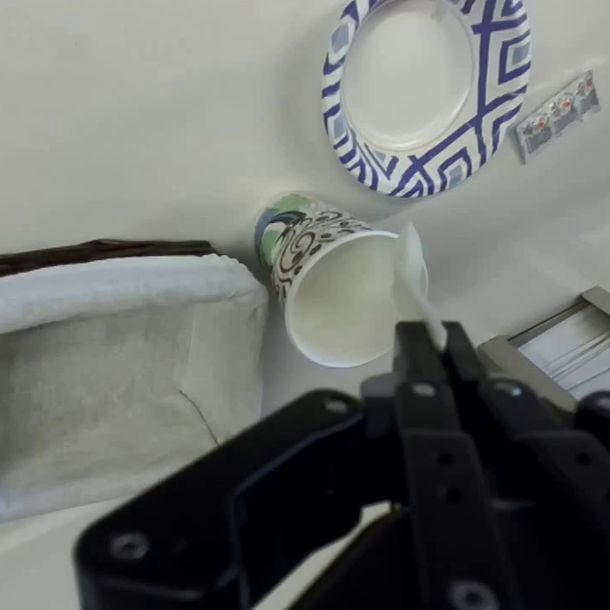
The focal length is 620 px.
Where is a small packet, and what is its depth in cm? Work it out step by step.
Location: (573, 104)
Endpoints: (519, 142), (596, 88)
Span in pixels = sqrt((596 - 519)^2 + (142 - 88)^2) = 94 px
True span: about 7.3 cm
Distance = focal length * true span / span in pixels = 620 * 7.3 / 94 = 48.1 cm
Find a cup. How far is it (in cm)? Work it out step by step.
Location: (324, 297)
Endpoints: (322, 203), (336, 367)
Span in pixels = sqrt((336 - 322)^2 + (367 - 203)^2) = 165 px
True span: about 9.9 cm
Distance = focal length * true span / span in pixels = 620 * 9.9 / 165 = 37.2 cm
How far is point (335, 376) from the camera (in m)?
0.521
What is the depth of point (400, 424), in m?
0.115
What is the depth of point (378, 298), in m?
0.386
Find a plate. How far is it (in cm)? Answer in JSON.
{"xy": [426, 66], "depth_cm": 41.7}
